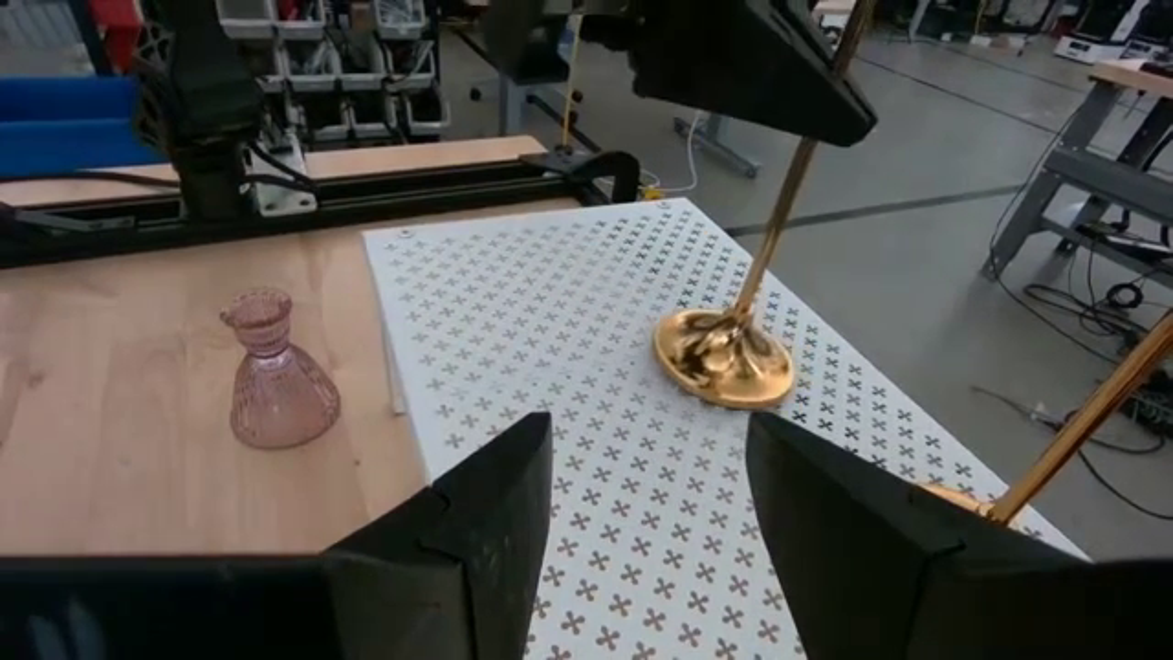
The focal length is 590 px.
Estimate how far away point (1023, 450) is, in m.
1.644
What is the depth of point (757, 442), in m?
0.099
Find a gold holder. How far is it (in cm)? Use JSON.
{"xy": [723, 358], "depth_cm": 26.5}
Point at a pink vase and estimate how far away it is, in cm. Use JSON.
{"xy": [286, 402], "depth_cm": 37.3}
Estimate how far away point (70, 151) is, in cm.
164.1
